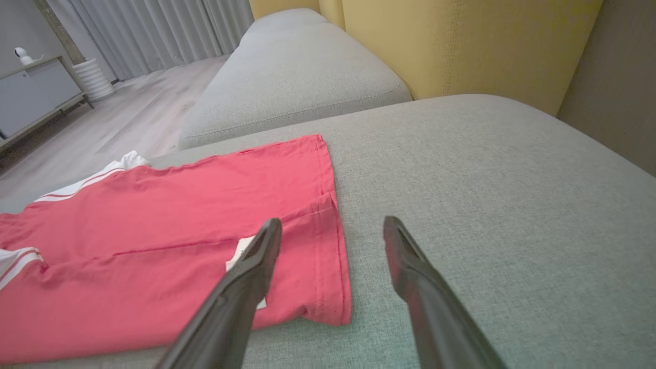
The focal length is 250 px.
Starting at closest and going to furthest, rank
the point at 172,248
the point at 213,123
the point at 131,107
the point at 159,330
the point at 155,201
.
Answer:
the point at 159,330
the point at 172,248
the point at 155,201
the point at 213,123
the point at 131,107

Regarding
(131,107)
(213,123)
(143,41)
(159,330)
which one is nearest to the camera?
(159,330)

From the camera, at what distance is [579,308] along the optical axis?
0.476 feet

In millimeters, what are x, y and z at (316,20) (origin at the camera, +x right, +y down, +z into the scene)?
(-67, -1041, 1403)

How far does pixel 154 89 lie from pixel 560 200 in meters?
3.12

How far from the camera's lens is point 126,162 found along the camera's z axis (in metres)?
0.35

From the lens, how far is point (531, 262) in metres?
0.17

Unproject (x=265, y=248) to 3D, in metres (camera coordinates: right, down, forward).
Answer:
(-0.022, 0.016, 0.089)

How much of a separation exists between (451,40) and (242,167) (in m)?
0.43

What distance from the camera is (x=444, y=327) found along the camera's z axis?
6.2 centimetres

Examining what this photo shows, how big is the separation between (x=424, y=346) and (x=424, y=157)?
232mm

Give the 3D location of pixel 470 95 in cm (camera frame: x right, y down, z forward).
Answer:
(23.5, -18.1, 41.0)

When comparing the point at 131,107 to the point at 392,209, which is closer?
the point at 392,209

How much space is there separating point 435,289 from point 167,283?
20.3cm

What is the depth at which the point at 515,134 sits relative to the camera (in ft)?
0.93

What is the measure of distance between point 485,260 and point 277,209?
0.17 m

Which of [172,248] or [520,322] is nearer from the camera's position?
[520,322]

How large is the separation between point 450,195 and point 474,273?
0.249ft

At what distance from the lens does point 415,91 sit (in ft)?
1.89

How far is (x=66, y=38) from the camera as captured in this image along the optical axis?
229.5 centimetres

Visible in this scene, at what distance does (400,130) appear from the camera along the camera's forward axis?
0.32 m

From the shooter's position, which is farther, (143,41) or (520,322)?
(143,41)

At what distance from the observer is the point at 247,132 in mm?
541
